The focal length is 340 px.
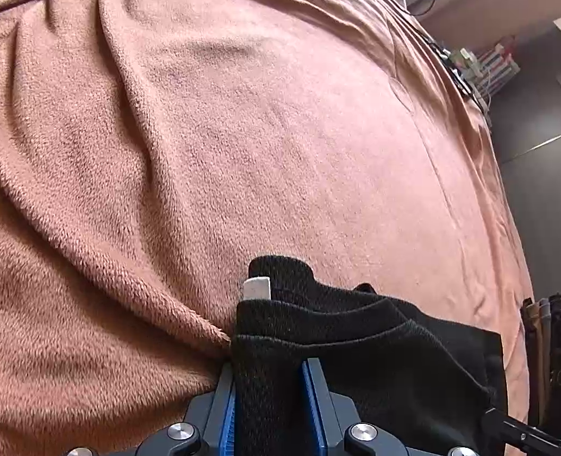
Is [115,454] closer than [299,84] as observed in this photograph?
Yes

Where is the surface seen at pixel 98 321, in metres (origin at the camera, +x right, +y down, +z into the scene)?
(-0.050, 0.024, 0.079)

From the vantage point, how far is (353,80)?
285mm

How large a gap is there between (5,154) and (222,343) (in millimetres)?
95

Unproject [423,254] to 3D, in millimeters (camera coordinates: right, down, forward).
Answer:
(105, 17, 229)

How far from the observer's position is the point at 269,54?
0.682ft

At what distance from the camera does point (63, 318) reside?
0.072 metres

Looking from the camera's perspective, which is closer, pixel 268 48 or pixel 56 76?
pixel 56 76

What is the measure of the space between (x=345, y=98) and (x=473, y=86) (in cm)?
137.1

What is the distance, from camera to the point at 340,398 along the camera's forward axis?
8.6cm

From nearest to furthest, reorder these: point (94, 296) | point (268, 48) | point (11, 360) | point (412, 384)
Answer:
point (11, 360) → point (94, 296) → point (412, 384) → point (268, 48)

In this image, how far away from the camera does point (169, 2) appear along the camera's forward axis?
16.9 cm

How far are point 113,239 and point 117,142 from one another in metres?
0.039

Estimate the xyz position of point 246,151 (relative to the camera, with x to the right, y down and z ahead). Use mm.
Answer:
(-15, -36, 151)

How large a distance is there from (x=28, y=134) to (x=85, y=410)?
8.8cm

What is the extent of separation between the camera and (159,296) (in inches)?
3.64

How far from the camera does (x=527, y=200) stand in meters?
1.196

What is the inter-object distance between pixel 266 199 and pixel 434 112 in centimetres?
39.8

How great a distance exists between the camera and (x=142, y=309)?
8.7 cm

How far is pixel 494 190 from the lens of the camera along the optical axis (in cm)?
50.1

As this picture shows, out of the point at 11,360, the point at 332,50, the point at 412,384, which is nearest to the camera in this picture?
the point at 11,360

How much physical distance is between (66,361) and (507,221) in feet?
2.243

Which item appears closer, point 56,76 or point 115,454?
point 115,454
